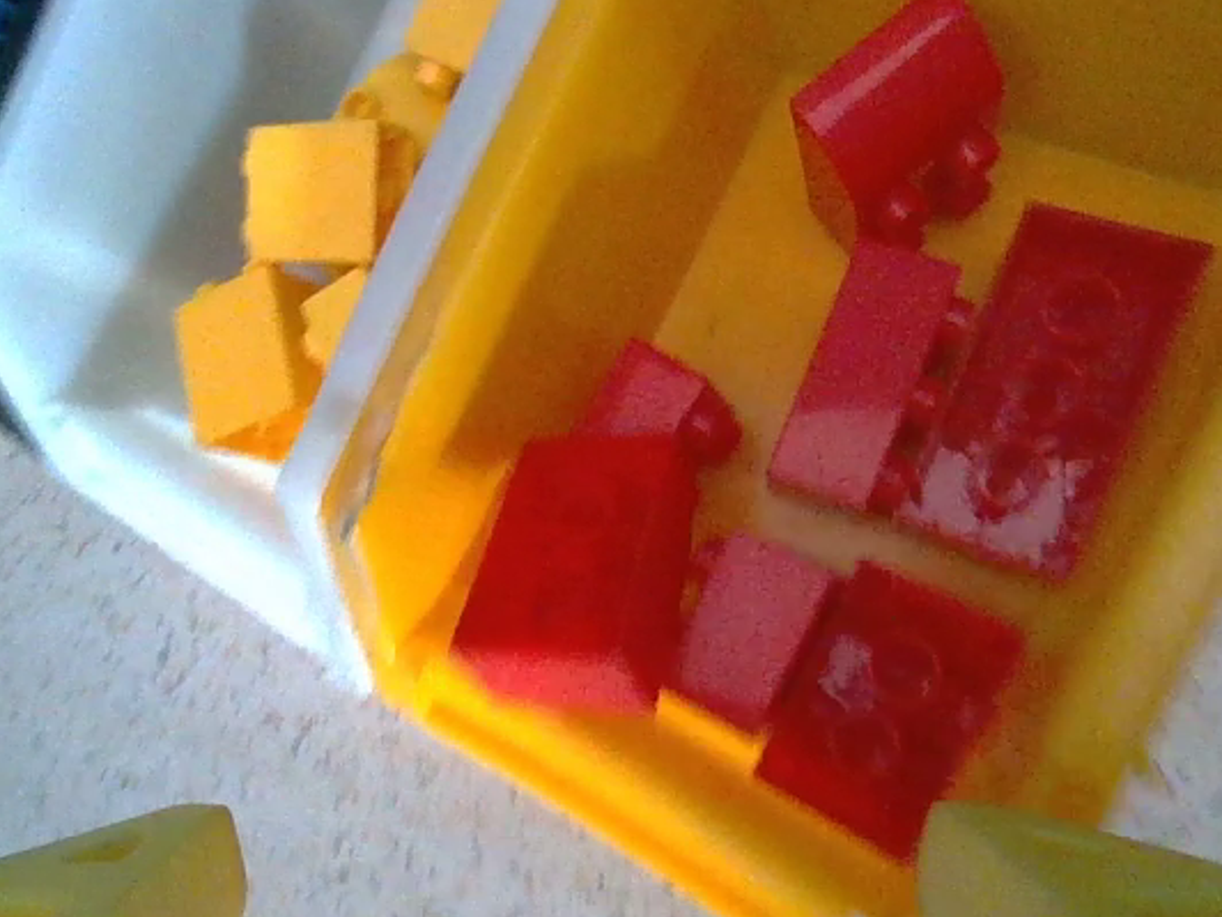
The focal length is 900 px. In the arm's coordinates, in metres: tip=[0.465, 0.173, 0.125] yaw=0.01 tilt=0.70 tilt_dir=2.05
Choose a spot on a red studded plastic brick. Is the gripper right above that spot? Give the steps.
Red studded plastic brick: at (568, 626)
Spot straight below the gripper: (736, 759)
Offset right in the image: about -0.022 m
Offset up in the image: about 0.025 m
Image right, in the arm's axes = (cos(yaw), sin(yaw)) = (cos(0.01), sin(0.01)) = (1.000, 0.010)
Image up, in the arm's axes = (-sin(yaw), cos(yaw)) = (-0.010, 1.000)
Move = offset right * image right + offset up * image up = -0.022 * (1.000, 0.010) + 0.025 * (-0.010, 1.000) = (-0.022, 0.025) m
Target = tip + move = (0.465, 0.173) + (-0.022, 0.025) = (0.443, 0.198) m
Distance to move = sqrt((-0.022)^2 + 0.025^2) = 0.033 m
Lined up (within 0.02 m)? 0.033 >= 0.02, so no
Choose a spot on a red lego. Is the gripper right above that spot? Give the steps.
Red lego: at (885, 713)
Spot straight below the gripper: (736, 759)
Offset right in the image: about 0.027 m
Offset up in the image: about 0.009 m
Image right, in the arm's axes = (cos(yaw), sin(yaw)) = (cos(0.01), sin(0.01)) = (1.000, 0.010)
Image up, in the arm's axes = (-sin(yaw), cos(yaw)) = (-0.010, 1.000)
Move = offset right * image right + offset up * image up = 0.027 * (1.000, 0.010) + 0.009 * (-0.010, 1.000) = (0.027, 0.009) m
Target = tip + move = (0.465, 0.173) + (0.027, 0.009) = (0.492, 0.182) m
Distance to move = sqrt(0.027^2 + 0.009^2) = 0.028 m
Lined up (within 0.02 m)? 0.028 >= 0.02, so no
